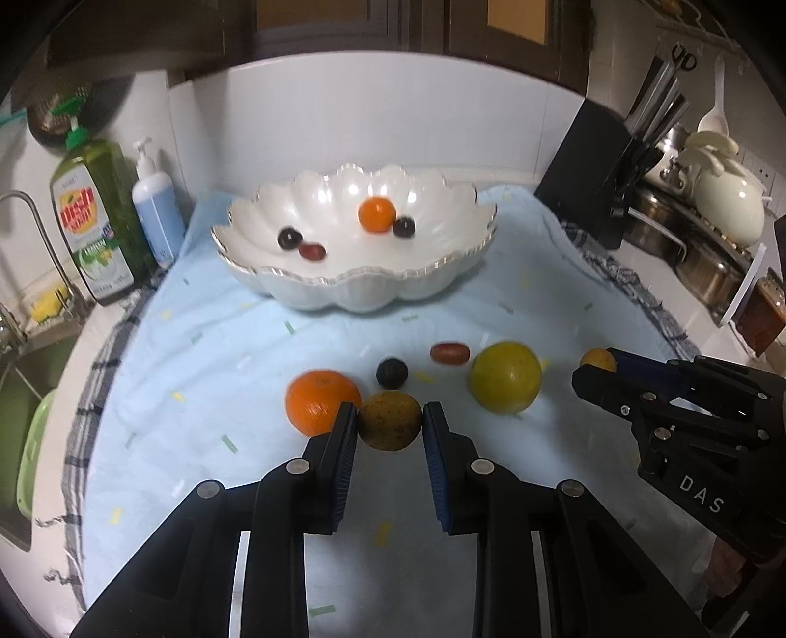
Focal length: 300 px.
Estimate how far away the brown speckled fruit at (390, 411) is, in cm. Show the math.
True size ≈ 2.5 cm
Edges: (390, 390), (390, 450)
Size in the image = 450 - 390 = 60 px
Depth = focal length * true size / size in the image = 300 * 2.5 / 60 = 12.5 cm
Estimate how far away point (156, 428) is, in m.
0.171
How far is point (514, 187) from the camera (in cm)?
42.5
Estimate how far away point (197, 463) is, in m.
0.158
